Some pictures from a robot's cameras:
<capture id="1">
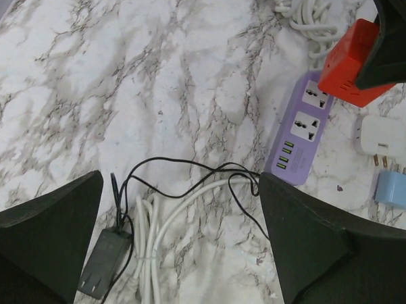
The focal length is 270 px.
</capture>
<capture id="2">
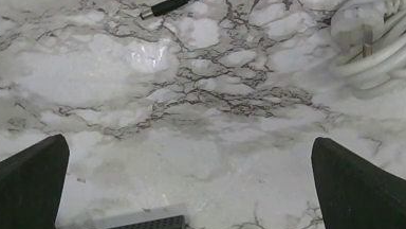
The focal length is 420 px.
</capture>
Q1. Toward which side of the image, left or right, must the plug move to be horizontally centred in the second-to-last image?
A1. right

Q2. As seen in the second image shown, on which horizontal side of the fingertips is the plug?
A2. right

